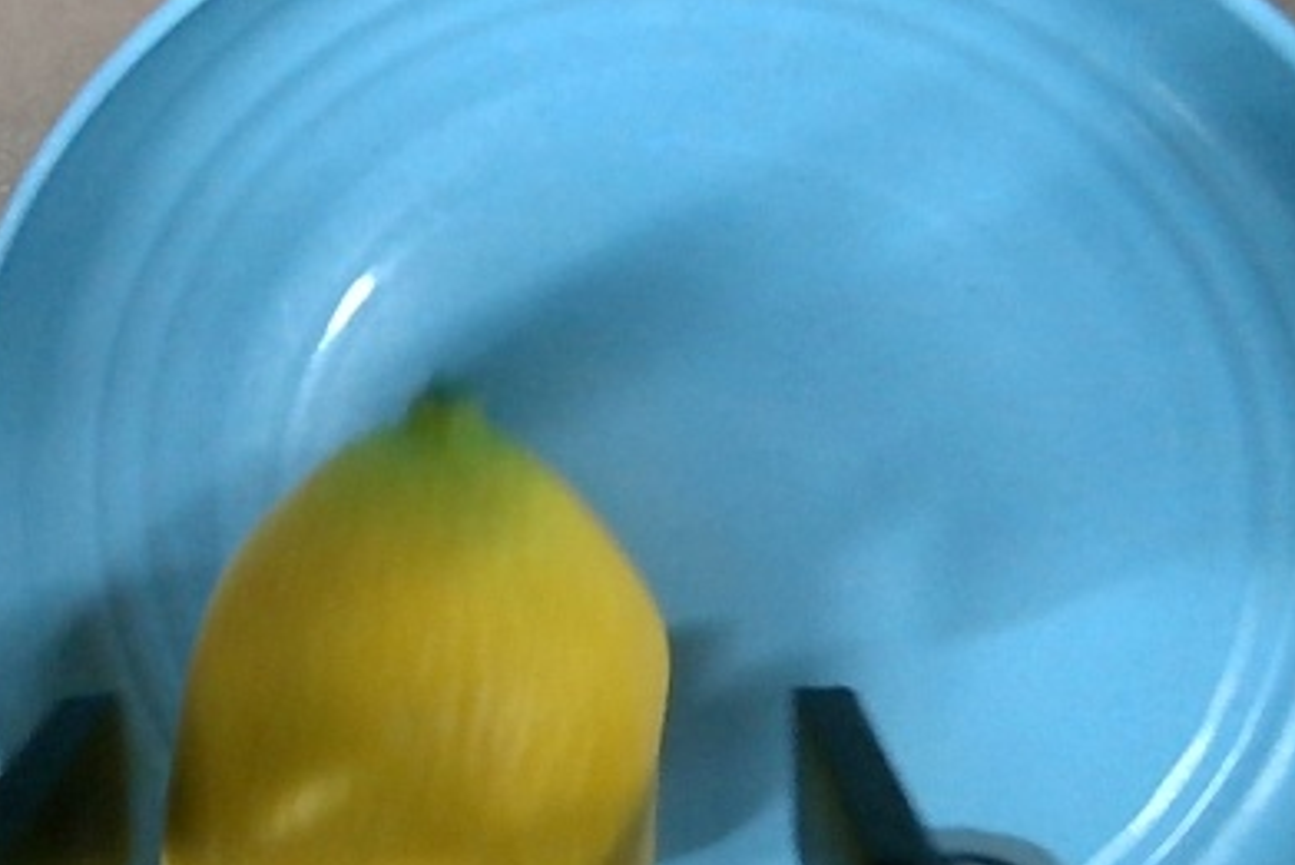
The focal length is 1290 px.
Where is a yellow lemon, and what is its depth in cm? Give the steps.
Position in the image: (422, 730)
Edges: (182, 706), (661, 746)
Apparent size = sqrt((661 - 182)^2 + (746 - 706)^2) = 481 px
Real size: about 5.4 cm
Depth = focal length * real size / apparent size = 1290 * 5.4 / 481 = 14.5 cm
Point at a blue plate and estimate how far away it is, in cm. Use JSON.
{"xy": [972, 352], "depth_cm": 16.8}
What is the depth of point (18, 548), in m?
0.178
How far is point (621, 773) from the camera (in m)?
0.141
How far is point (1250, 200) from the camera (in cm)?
15.4
